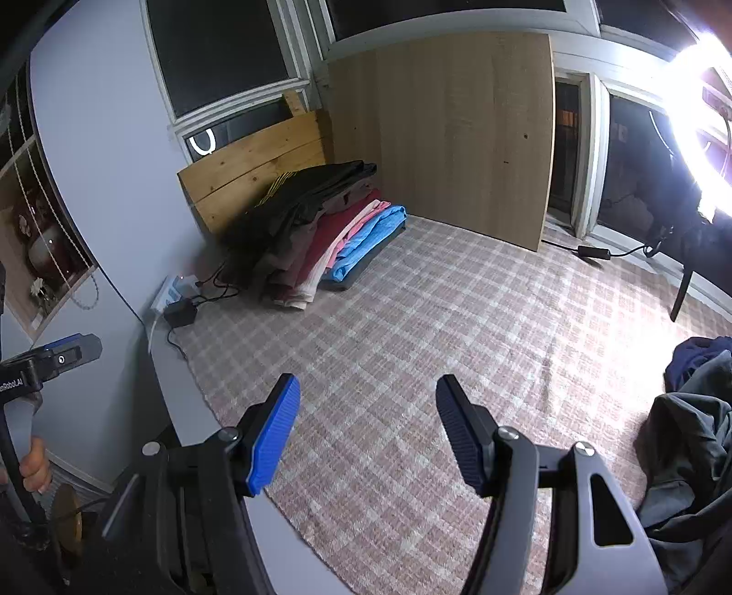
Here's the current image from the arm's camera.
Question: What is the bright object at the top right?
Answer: A lit ring light

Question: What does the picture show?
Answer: A gripper's two jaws reach over a surface covered with a checked cloth, with piles of folded and crumpled clothes near windows and a bright ring light.

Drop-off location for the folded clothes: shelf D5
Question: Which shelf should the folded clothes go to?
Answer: The folded clothes should go to shelf D5.

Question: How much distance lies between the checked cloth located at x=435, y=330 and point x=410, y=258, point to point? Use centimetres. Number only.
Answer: 17.4

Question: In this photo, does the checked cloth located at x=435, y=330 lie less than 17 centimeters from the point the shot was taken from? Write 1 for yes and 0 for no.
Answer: 0

